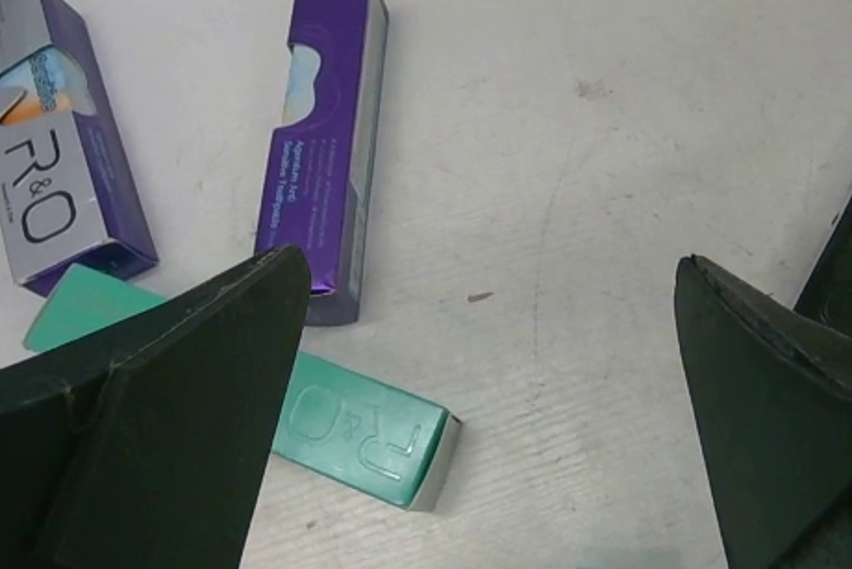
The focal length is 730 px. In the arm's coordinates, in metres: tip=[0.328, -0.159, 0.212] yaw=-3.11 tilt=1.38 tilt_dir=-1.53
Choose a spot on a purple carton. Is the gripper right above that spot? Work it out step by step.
Purple carton: at (69, 210)
Going straight down, the gripper lands at: (535, 435)
Offset right in the picture ≈ -0.220 m
Offset up in the picture ≈ 0.095 m
Picture right, in the arm's axes = (cos(yaw), sin(yaw)) = (cos(-3.11), sin(-3.11)) = (-1.000, -0.032)
Picture up, in the arm's axes = (-sin(yaw), cos(yaw)) = (0.032, -1.000)
Move = offset right × picture right + offset up × picture up = -0.220 × (-1.000, -0.032) + 0.095 × (0.032, -1.000) = (0.223, -0.088) m
New position = tip + move = (0.328, -0.159) + (0.223, -0.088) = (0.551, -0.247) m
Length of the move = √(0.223² + (-0.088)²) = 0.240 m
Lined up (within 0.02 m)? 0.240 ≥ 0.02, so no
